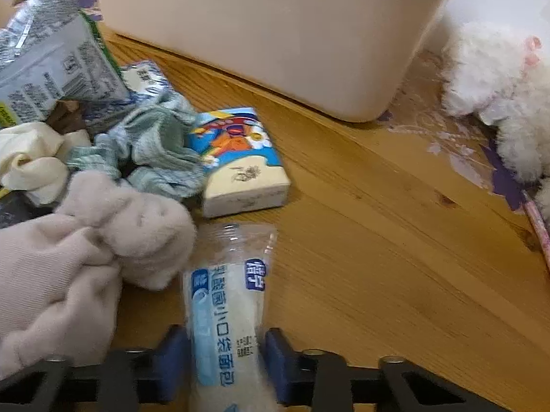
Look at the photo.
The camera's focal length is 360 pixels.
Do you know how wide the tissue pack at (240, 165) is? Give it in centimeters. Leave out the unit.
4.0
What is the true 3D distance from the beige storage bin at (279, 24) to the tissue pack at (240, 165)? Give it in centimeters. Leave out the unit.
9.1
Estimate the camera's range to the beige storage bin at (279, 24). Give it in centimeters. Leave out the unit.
17.7
